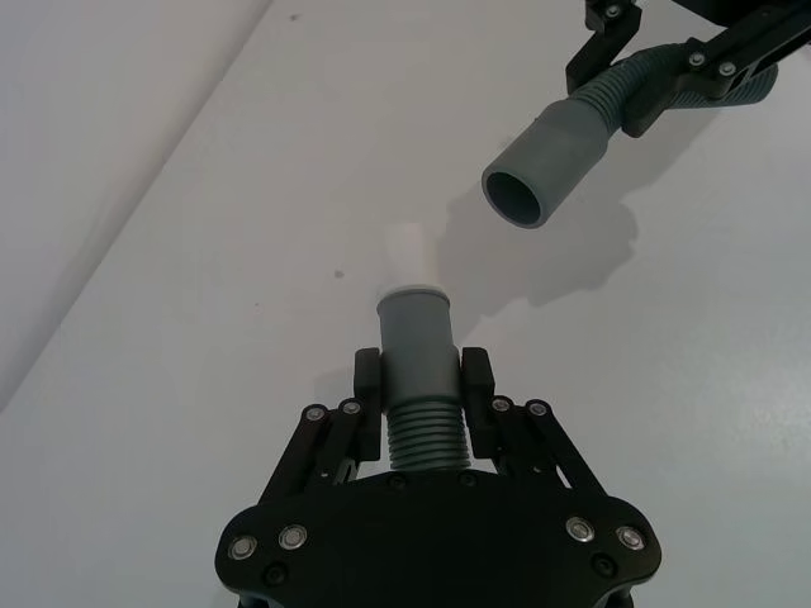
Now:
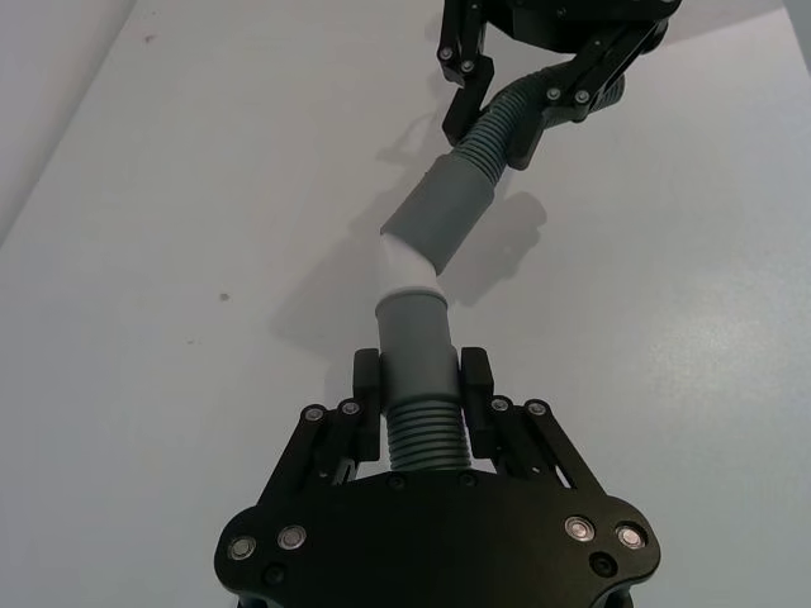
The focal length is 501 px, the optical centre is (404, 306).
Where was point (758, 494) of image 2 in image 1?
out of view
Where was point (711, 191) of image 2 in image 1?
out of view
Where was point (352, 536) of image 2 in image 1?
on the gripper
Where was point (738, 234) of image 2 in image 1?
out of view
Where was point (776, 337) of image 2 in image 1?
out of view
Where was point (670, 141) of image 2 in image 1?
out of view
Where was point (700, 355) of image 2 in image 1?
out of view
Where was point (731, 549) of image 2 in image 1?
out of view
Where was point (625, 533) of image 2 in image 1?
on the gripper
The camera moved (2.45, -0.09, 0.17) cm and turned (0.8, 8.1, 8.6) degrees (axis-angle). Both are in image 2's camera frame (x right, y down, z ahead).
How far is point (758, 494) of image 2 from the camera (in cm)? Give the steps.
Same point in image 1: out of view, so can't triangulate
Depth ≈ 19.5 cm
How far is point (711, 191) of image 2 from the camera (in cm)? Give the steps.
Same point in image 1: out of view, so can't triangulate
Depth ≈ 29.6 cm
